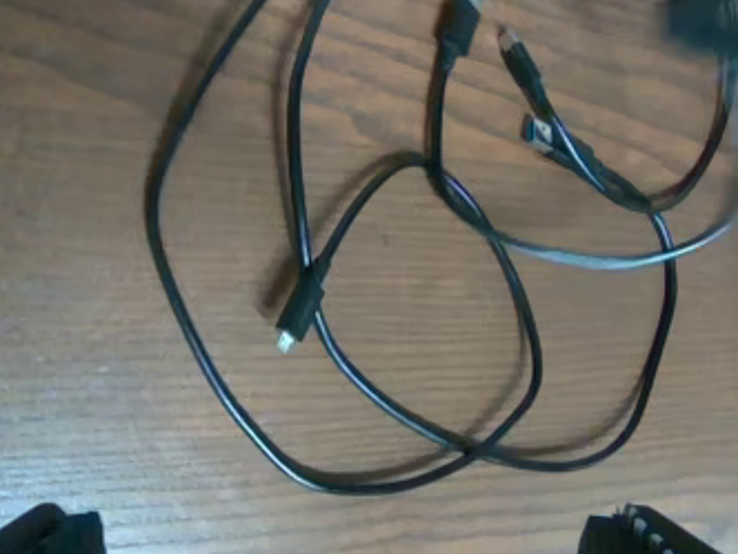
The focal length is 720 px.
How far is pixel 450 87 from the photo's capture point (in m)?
0.31

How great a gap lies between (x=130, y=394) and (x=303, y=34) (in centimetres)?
14.6

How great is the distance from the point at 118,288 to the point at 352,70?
123 millimetres

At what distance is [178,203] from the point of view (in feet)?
0.81

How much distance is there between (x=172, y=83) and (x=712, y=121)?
295 millimetres

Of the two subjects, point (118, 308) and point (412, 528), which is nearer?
point (118, 308)

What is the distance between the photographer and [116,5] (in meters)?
0.24

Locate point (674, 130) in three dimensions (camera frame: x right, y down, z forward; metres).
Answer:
(0.158, -0.076, 0.380)

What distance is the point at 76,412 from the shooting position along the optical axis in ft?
0.74

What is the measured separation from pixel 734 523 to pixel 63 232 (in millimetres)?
376

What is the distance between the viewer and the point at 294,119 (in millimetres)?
265

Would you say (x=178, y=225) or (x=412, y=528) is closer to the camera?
(x=178, y=225)

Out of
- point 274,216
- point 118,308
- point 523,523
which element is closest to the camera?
point 118,308

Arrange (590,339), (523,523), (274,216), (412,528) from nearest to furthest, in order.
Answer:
1. (274,216)
2. (412,528)
3. (523,523)
4. (590,339)

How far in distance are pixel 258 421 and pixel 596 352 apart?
173mm

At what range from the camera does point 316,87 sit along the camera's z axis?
0.27 meters

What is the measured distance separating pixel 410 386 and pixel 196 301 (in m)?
0.10

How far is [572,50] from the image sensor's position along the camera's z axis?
1.129ft

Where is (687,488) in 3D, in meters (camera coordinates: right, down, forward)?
(0.166, 0.110, 0.379)

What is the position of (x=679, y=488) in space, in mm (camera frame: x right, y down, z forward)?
(160, 109, 376)

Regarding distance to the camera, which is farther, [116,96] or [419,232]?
[419,232]

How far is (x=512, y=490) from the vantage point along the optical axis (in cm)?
31.8

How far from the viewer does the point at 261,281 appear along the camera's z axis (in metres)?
0.26
